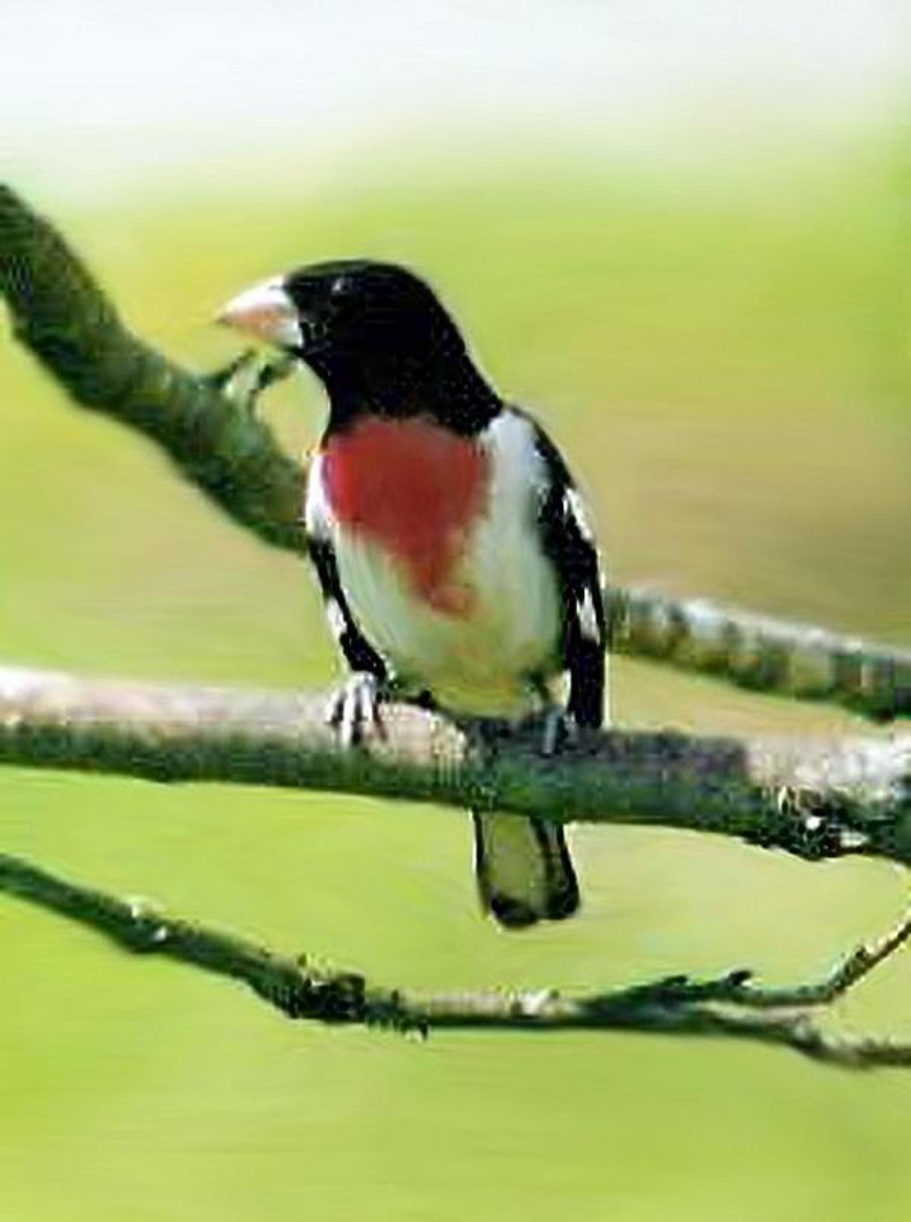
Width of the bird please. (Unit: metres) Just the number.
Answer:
0.07
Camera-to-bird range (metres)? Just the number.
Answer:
1.42
